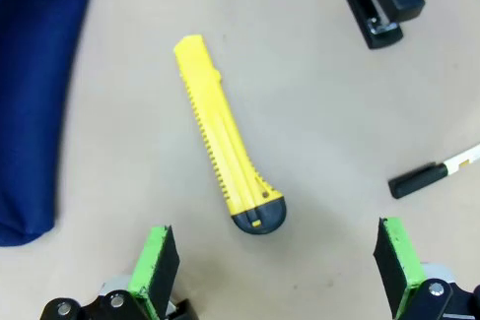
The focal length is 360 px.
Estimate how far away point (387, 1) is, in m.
0.23
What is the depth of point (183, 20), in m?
0.25
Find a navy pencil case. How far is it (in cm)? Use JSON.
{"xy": [8, 44], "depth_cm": 18.1}
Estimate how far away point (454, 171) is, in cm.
26.2
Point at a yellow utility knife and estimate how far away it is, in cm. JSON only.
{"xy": [257, 209], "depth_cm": 22.6}
